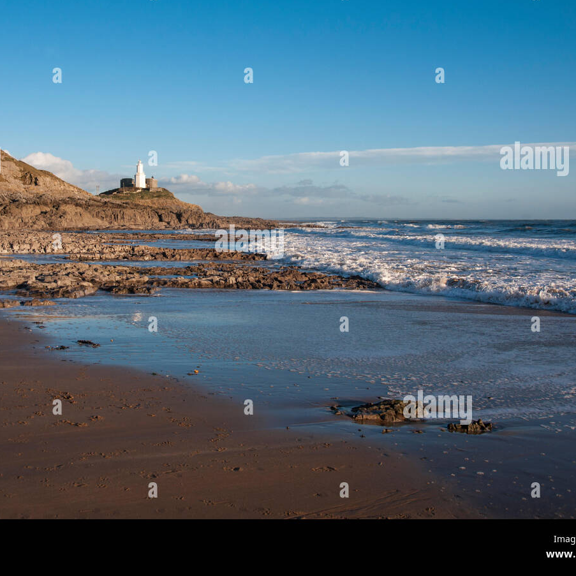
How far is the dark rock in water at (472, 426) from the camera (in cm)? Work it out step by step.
Endpoints: (446, 430), (492, 424)
Real size ≈ 40.2 cm
Apparent size = √((492 − 446)² + (430 − 424)²) = 46 px
Focal length ≈ 540 px
Depth = focal length × real size ÷ apparent size = 540 × 40.2 ÷ 46 = 471.9 cm
